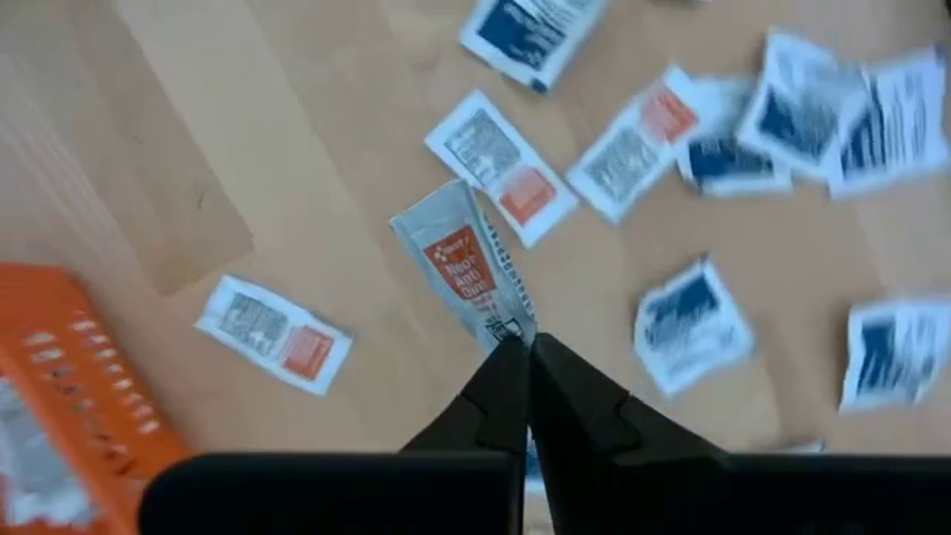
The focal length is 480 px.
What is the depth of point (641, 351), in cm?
21.3
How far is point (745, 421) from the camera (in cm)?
21.7
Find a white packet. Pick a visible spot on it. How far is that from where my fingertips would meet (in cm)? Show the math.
Where the fingertips would meet: at (523, 352), depth ≈ 10.9 cm
White packet: at (477, 141), depth ≈ 20.0 cm
Ahead = object depth − fingertip depth = 20.0 − 10.9 = 9.1 cm
Right of the fingertips ≈ -1.0 cm
Down from the fingertips ≈ -7.2 cm
Straight-line distance = √(ahead² + right² + down²) = √(9.1² + (-1.0)² + (-7.2)²) = 11.6 cm
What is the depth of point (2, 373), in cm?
15.5
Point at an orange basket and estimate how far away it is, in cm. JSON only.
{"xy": [64, 364], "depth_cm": 17.5}
